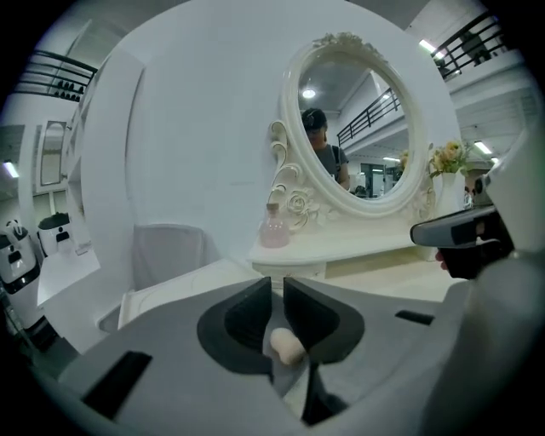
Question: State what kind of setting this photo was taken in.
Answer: It was taken indoors, in a bright, mostly white room with a vanity table and an upper level with dark railings.

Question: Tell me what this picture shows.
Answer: A gripper's wide-angle view shows a white dressing table with an ornate oval mirror, a pinkish bottle and a vase of flowers, with a person reflected in the mirror.

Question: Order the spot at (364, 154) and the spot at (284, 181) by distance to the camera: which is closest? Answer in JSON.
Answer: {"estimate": "spot at (284, 181)"}

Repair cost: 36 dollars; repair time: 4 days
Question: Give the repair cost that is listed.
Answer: The repair cost is 36 dollars.

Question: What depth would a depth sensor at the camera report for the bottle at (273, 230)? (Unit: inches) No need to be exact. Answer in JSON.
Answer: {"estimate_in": 12}

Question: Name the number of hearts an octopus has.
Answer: An octopus has three hearts.

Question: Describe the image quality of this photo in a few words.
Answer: Wide fisheye view, slightly soft, dark corners.

